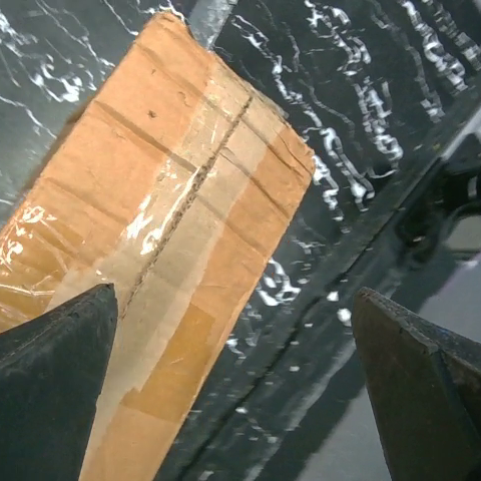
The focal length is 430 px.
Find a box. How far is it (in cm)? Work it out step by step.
Location: (154, 212)
Edges: (32, 184), (233, 321)
Apparent size = sqrt((233 - 32)**2 + (321 - 184)**2) = 243 px
True size ~ 12.7 cm
Distance from the camera = focal length * true size / apparent size = 430 * 12.7 / 243 = 22.5 cm
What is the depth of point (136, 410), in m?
0.216
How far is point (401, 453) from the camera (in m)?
0.105
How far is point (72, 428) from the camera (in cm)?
11.2
